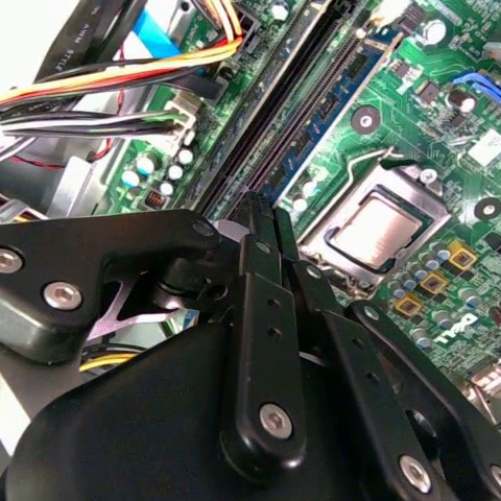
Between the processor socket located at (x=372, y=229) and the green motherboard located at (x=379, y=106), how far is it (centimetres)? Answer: Somewhere around 5.5 cm.
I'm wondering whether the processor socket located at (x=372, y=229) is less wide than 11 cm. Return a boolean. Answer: true
